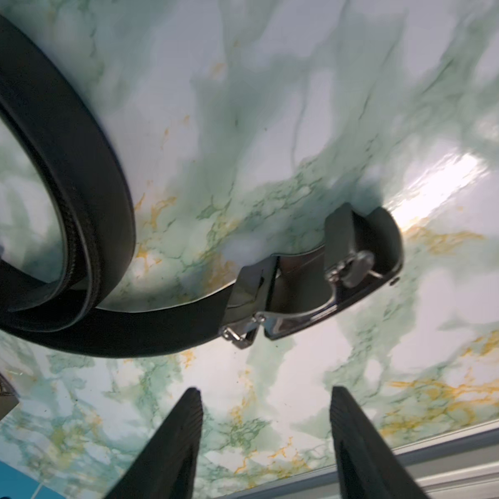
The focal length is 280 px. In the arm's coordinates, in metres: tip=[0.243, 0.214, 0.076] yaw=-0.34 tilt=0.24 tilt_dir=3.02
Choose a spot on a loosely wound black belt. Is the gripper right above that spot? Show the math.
Loosely wound black belt: at (97, 222)
Going straight down, the gripper lands at: (273, 338)
Offset right in the image ≈ -0.086 m
Offset up in the image ≈ 0.035 m
Image right, in the arm's axes = (cos(yaw), sin(yaw)) = (cos(-0.34), sin(-0.34)) = (0.943, -0.333)
Image up, in the arm's axes = (-sin(yaw), cos(yaw)) = (0.333, 0.943)
Move = offset right × image right + offset up × image up = -0.086 × (0.943, -0.333) + 0.035 × (0.333, 0.943) = (-0.069, 0.062) m
New position = tip + move = (0.243, 0.214) + (-0.069, 0.062) = (0.174, 0.276) m
Distance to move = √((-0.069)² + 0.062²) = 0.093 m
Lined up (within 0.02 m)? 0.093 ≥ 0.02, so no
